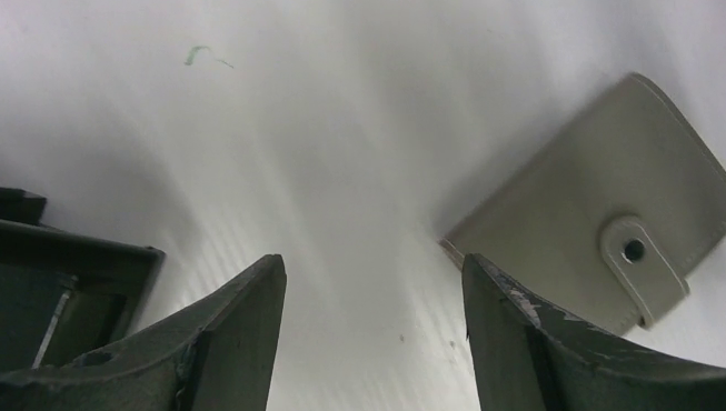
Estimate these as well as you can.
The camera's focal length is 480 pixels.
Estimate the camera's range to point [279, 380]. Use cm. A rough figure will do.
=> ~19 cm
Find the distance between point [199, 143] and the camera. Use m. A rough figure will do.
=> ~0.19 m
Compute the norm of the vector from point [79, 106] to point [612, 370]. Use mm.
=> ~194 mm
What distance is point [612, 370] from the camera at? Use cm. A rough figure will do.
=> ~6 cm
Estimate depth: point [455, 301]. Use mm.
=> ~192 mm
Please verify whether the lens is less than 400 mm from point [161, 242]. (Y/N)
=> Y
